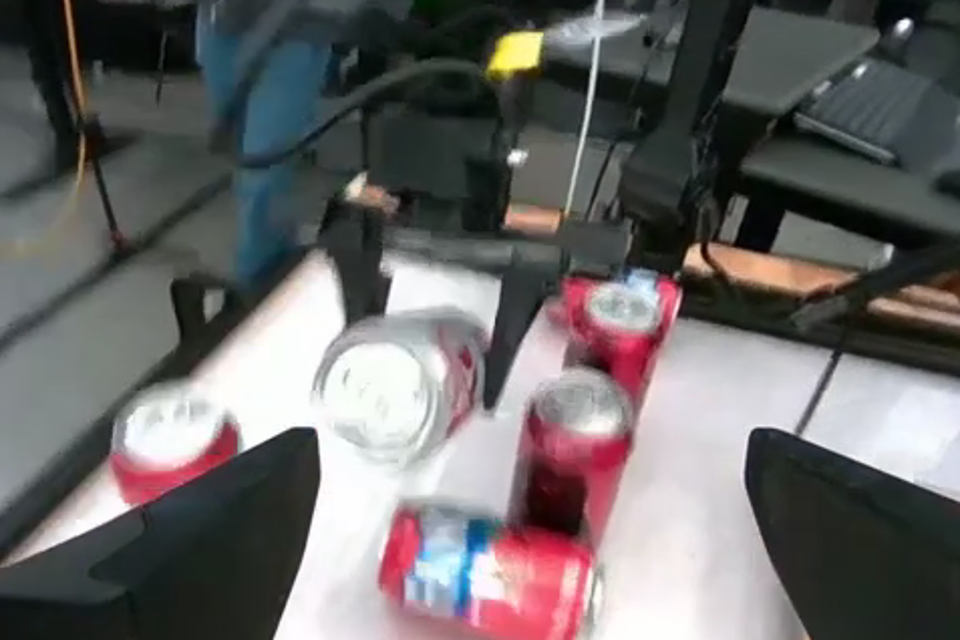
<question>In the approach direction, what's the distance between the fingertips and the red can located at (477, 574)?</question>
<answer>18.9 centimeters</answer>
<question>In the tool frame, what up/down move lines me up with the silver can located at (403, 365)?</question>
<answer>Down: 4.4 centimeters</answer>
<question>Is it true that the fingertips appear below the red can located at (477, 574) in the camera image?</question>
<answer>No</answer>
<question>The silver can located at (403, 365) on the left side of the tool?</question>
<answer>Yes</answer>
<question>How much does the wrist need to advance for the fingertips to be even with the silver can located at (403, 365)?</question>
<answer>14.7 centimeters</answer>
